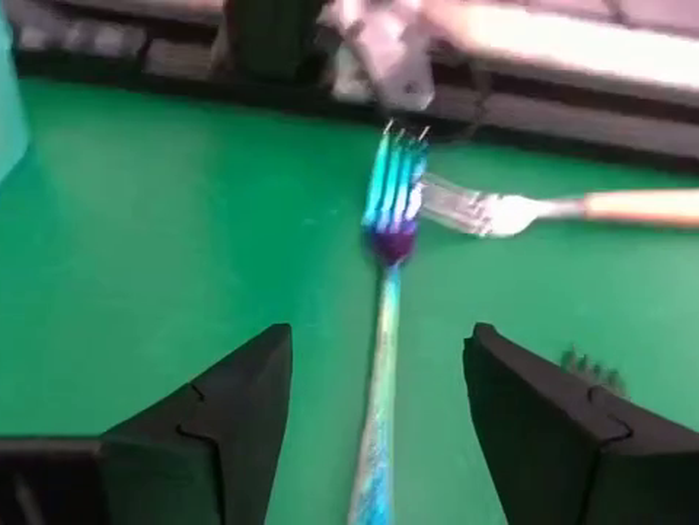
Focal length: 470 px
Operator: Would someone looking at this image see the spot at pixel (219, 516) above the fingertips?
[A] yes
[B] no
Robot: B
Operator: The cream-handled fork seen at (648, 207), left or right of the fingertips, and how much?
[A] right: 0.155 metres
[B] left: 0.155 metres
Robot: A
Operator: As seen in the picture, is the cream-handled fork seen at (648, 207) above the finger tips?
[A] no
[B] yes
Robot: B
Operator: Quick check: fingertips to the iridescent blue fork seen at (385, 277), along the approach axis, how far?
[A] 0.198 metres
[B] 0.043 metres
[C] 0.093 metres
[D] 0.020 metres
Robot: C
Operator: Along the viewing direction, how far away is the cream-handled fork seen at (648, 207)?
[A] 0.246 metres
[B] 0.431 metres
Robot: A
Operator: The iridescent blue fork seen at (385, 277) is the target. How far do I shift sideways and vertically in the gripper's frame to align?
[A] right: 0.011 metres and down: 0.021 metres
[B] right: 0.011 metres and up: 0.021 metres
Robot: A
